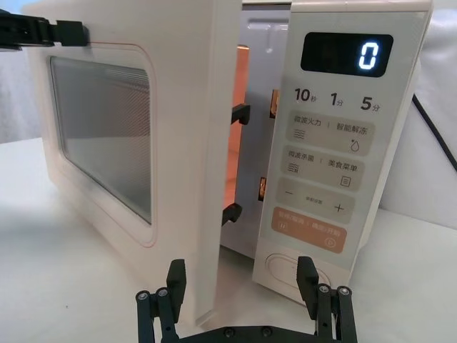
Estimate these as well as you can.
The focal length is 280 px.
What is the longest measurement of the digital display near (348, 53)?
5.4 centimetres
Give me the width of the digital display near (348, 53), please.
2.4 centimetres
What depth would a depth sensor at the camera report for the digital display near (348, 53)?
17.9 centimetres
